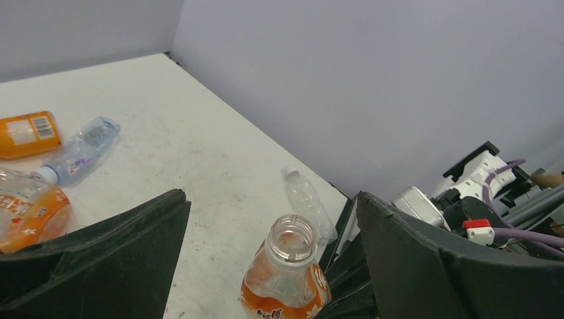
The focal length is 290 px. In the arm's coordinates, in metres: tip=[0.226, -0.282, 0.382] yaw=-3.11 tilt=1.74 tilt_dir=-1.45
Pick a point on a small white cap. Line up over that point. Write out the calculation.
Small white cap: pixel (44, 173)
Where the gripper would land: below the image
Gap right in the image ~ -0.228 m
Gap up in the image ~ 0.208 m
Image right, in the arm's axes = (cos(yaw), sin(yaw)) = (cos(-3.11), sin(-3.11)) = (-1.000, -0.032)
Image up, in the arm's axes = (-sin(yaw), cos(yaw)) = (0.032, -1.000)
Move = gap right * image right + gap up * image up = -0.228 * (-1.000, -0.032) + 0.208 * (0.032, -1.000) = (0.235, -0.201) m
New position = tip + move = (0.226, -0.282) + (0.235, -0.201) = (0.461, -0.483) m
Distance to move = sqrt(0.235**2 + (-0.201)**2) = 0.309 m
Already lined up (within 0.02 m)? 0.309 >= 0.02, so no
